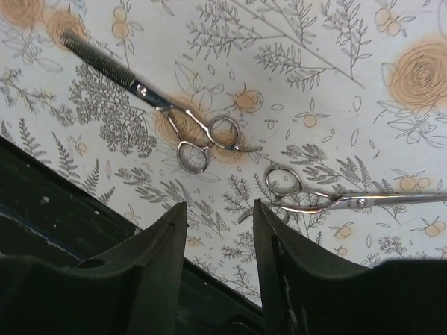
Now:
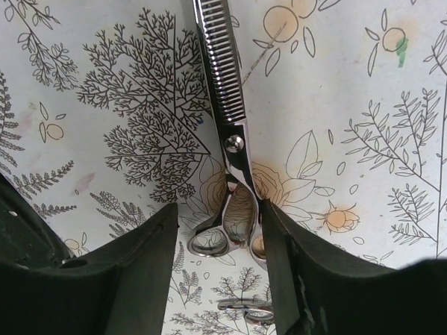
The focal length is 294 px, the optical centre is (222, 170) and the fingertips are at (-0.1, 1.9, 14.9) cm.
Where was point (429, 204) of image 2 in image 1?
[290, 47]
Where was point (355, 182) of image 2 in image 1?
[228, 70]
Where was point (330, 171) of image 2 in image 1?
[208, 75]
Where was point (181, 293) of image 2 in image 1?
[210, 225]
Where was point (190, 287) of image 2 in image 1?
[211, 216]
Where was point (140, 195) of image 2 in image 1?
[134, 159]
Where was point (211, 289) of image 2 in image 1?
[225, 210]
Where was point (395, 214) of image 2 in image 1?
[277, 71]
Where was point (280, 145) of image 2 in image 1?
[169, 81]
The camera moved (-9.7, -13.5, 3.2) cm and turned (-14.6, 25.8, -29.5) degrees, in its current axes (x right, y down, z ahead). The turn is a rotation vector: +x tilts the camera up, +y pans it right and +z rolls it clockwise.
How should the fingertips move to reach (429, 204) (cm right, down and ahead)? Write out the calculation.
In image 1: (290, 47)
Lens distortion: small
With the camera's turn undone = (290, 47) rotated by (14.6, -25.8, 29.5) degrees = (238, -20)
Parallax in y = -20 − 204 = -224 px
Pixels from centre = -20 − 170 = -190 px
Depth = (focal length × move down − pixels from centre × move ahead) / parallax = (294 × (-13.5) − (-190) × 3.2) / (-224) = (-3969 − (-608)) / (-224) = -3361 / (-224) = 15.0 cm
Right of the camera = (x − centre x) × depth / focal length = (429 − 222) × 15.0 / 294 = 10.6 cm
Down from the camera = (y − centre y) × depth / focal length = (204 − 170) × 15.0 / 294 = 1.7 cm
Offset = (right, down, depth) − fingertips = (10.6, 1.7, 15.0) − (-0.1, 1.9, 14.9) = (10.7, -0.2, 0.1) cm
Would the fingertips close on that exact spot? no
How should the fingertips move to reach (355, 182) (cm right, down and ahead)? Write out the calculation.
In image 1: (228, 70)
Lens distortion: small
With the camera's turn undone = (228, 70) rotated by (14.6, -25.8, 29.5) degrees = (168, -48)
Parallax in y = -48 − 182 = -230 px
Pixels from centre = -48 − 170 = -218 px
Depth = (focal length × move down − pixels from centre × move ahead) / parallax = (294 × (-13.5) − (-218) × 3.2) / (-230) = (-3969 − (-697.6)) / (-230) = -3271.4 / (-230) = 14.2 cm
Right of the camera = (x − centre x) × depth / focal length = (355 − 222) × 14.2 / 294 = 6.4 cm
Down from the camera = (y − centre y) × depth / focal length = (182 − 170) × 14.2 / 294 = 0.6 cm
Offset = (right, down, depth) − fingertips = (6.4, 0.6, 14.2) − (-0.1, 1.9, 14.9) = (6.5, -1.3, -0.7) cm
Would the fingertips close on that exact spot? no
